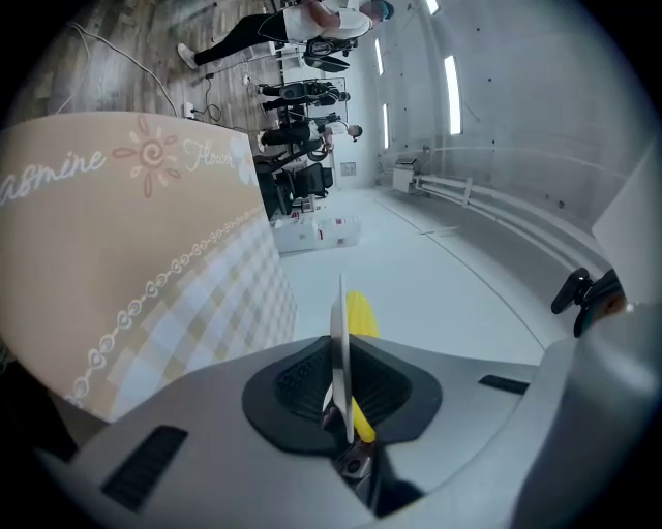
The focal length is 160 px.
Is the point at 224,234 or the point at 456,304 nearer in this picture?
the point at 224,234

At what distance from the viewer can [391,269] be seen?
1.06 meters

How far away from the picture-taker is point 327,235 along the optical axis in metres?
1.38

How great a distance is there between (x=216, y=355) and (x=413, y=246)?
4.575 feet

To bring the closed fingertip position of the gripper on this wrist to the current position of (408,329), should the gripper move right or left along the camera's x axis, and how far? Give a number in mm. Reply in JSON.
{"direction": "right", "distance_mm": 363}

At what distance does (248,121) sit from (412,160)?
2.29 metres

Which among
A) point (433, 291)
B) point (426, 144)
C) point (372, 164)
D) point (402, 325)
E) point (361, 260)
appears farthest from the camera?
point (372, 164)

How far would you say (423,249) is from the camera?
119.3 cm

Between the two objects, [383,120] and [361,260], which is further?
[383,120]

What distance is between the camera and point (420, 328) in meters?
0.67

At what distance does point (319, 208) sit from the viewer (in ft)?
7.63

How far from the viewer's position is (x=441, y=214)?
1.73 metres

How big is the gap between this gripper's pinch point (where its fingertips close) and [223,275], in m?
0.25

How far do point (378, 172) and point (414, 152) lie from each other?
1.08 metres

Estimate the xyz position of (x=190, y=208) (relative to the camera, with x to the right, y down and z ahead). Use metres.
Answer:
(-0.219, -0.075, 0.187)

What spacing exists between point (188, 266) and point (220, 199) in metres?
0.16

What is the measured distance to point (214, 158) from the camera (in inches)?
9.34

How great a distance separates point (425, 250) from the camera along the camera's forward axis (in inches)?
46.29

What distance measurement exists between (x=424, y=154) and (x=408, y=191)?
0.62 m

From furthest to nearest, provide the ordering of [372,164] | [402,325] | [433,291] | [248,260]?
[372,164], [433,291], [402,325], [248,260]

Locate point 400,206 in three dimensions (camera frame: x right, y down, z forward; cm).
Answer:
(97.2, -72.0, 206.6)

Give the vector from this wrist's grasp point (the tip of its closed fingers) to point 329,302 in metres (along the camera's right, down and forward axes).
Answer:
(-0.025, 0.213, 0.777)

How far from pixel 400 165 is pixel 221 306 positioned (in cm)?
279.7

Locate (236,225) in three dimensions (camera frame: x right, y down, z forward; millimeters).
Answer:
(-221, -71, 323)

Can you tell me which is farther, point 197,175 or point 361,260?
point 361,260

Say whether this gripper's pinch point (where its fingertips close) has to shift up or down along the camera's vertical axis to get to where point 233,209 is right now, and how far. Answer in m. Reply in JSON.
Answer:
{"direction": "up", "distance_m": 0.161}

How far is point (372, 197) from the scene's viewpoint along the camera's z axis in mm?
2521
